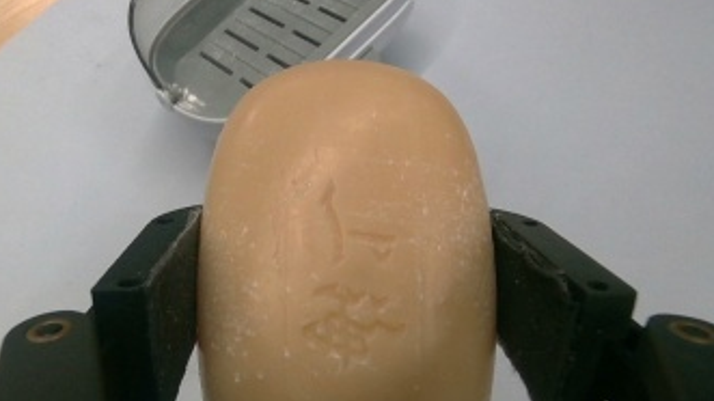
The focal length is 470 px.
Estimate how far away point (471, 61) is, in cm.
23.8
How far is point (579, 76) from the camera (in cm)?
23.1
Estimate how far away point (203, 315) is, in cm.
8.5
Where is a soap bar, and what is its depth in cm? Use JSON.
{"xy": [346, 255], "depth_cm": 7.6}
